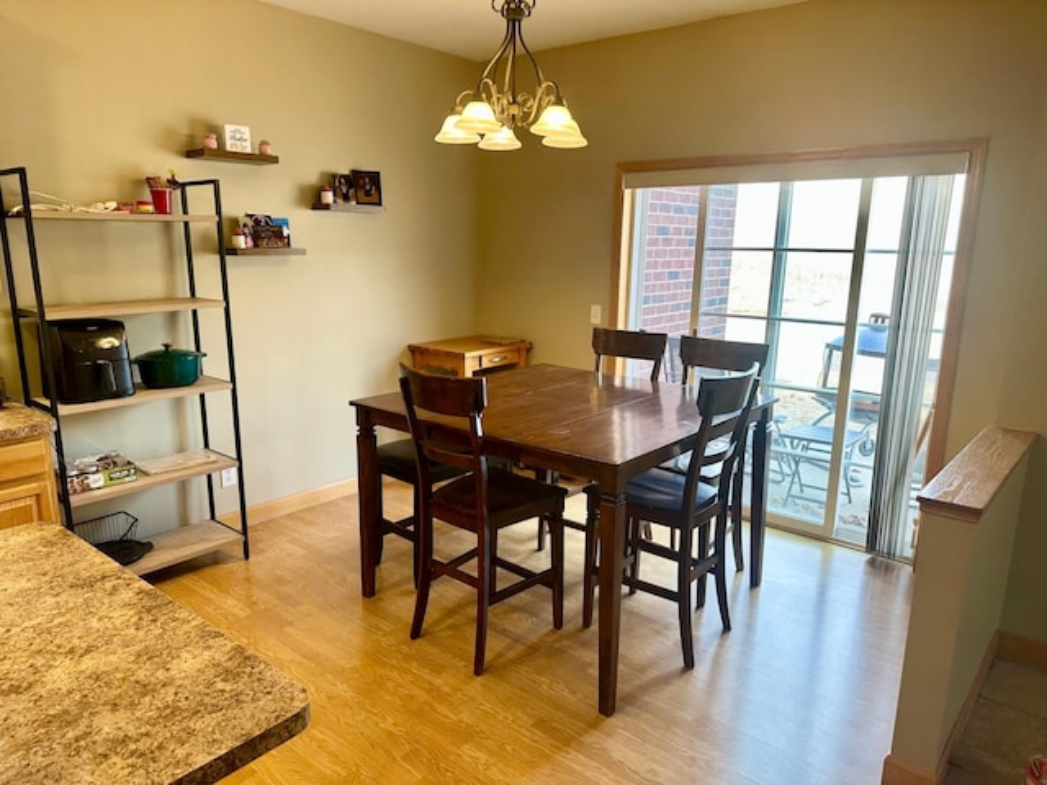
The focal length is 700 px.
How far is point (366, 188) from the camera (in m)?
4.037
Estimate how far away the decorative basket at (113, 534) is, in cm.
316.6
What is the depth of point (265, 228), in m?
3.550
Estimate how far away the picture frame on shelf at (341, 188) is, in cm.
392.5
